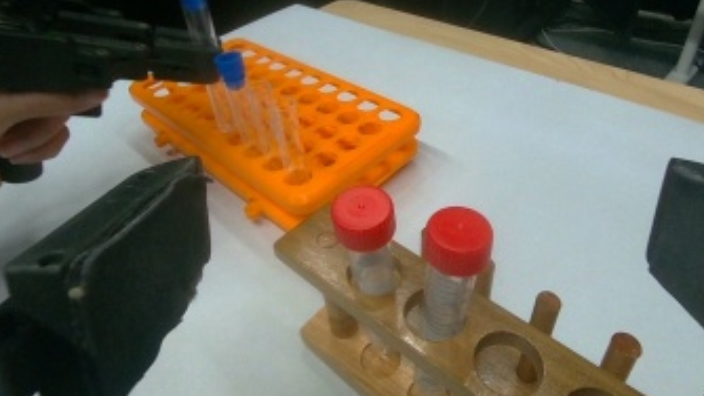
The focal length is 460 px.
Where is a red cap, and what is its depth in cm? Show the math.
Location: (458, 239)
Edge pixels: (424, 241), (492, 241)
Size in the image = 492 - 424 = 68 px
Physical size ≈ 2.0 cm
Depth = focal length * physical size / size in the image = 460 * 2.0 / 68 = 13.5 cm
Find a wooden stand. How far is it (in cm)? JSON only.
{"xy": [500, 363], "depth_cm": 17.3}
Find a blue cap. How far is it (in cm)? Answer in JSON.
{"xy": [230, 64], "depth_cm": 27.1}
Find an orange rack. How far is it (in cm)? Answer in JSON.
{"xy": [357, 127], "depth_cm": 33.2}
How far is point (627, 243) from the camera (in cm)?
29.3
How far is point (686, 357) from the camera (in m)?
0.234
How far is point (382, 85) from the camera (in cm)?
47.2
